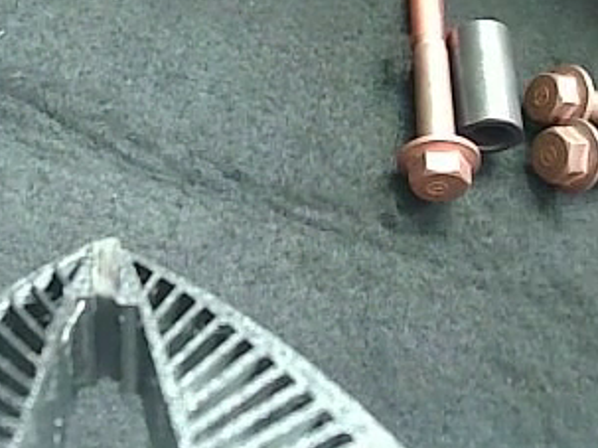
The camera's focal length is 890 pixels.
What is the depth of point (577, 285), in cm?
23.2
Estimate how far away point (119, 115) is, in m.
0.21
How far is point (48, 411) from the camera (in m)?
0.10
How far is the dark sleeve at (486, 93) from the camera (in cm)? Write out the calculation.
Physical size ~ 3.7 cm
Edges: (478, 18), (492, 150)
Apparent size = sqrt((492 - 478)**2 + (150 - 18)**2) = 133 px
Depth = focal length * physical size / apparent size = 890 * 3.7 / 133 = 24.8 cm
